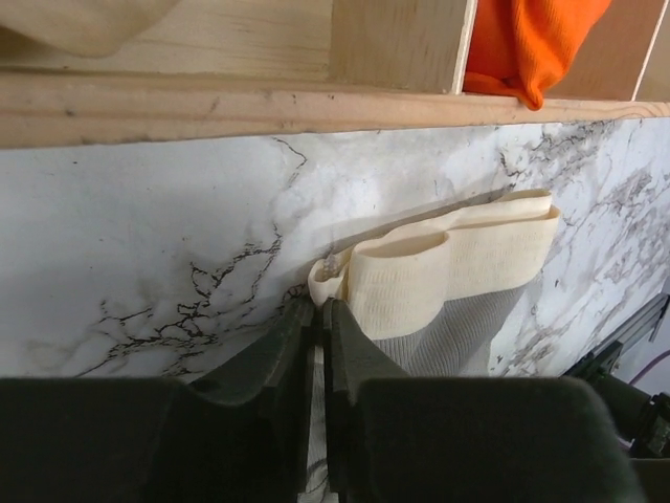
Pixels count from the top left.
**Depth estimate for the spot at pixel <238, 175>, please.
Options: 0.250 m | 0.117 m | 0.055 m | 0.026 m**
0.117 m

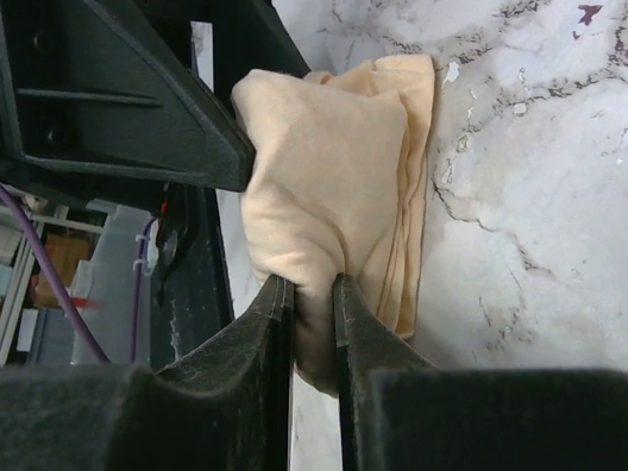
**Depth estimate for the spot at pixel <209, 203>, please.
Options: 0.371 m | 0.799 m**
0.371 m

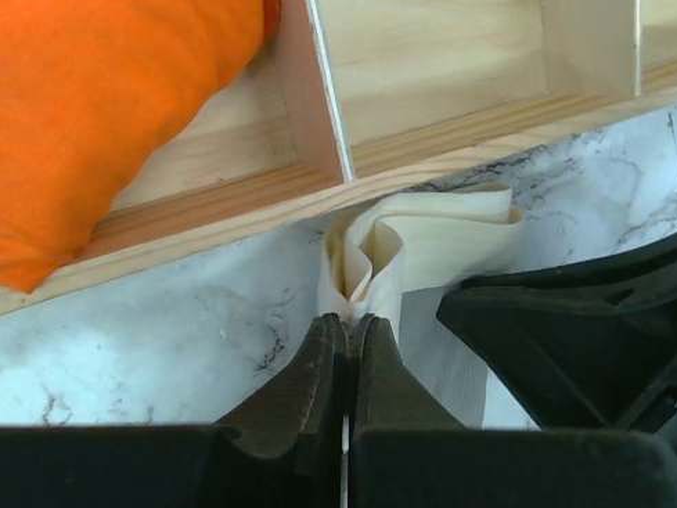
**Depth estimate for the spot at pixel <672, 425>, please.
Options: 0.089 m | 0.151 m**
0.151 m

